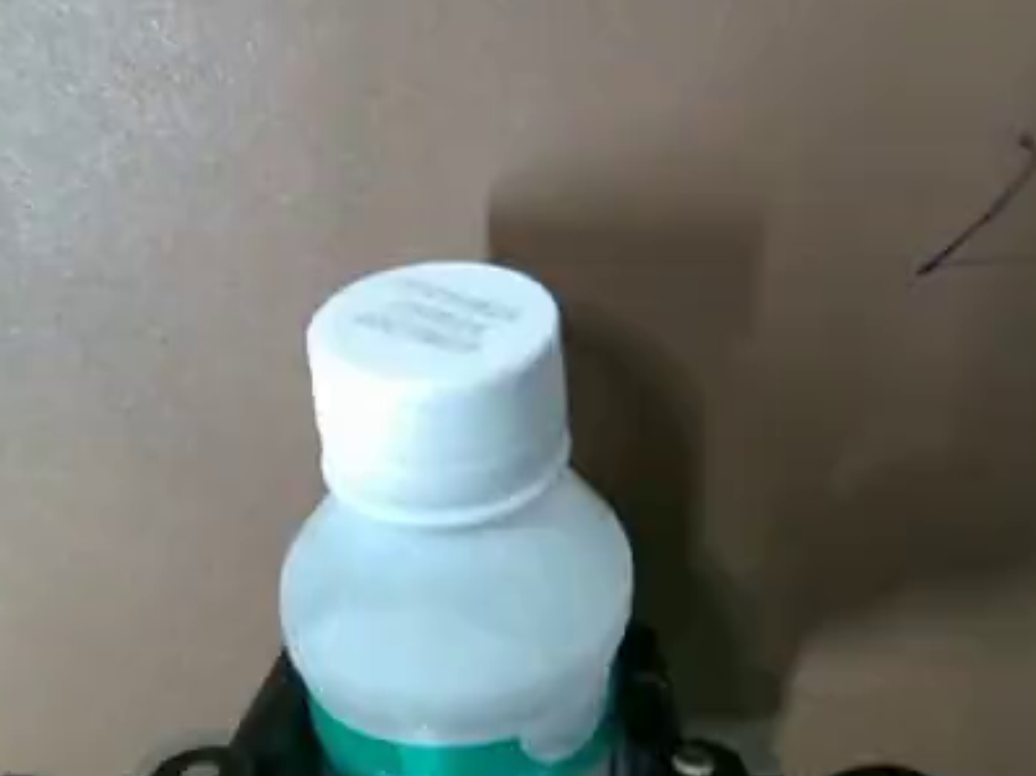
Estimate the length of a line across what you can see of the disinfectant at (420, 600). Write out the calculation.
Physical size ≈ 4.1 cm
Edge pixels: (282, 600), (628, 600)
Apparent size = 628 - 282 = 346 px
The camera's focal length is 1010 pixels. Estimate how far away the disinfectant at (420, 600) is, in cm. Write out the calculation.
Depth = focal length × physical size / apparent size = 1010 × 4.1 / 346 = 12.0 cm
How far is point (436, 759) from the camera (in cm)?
11.2
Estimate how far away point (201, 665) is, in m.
0.186
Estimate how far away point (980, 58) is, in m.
0.111
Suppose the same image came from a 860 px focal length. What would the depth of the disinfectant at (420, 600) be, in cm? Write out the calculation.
Depth = focal length × physical size / apparent size = 860 × 4.1 / 346 = 10.2 cm
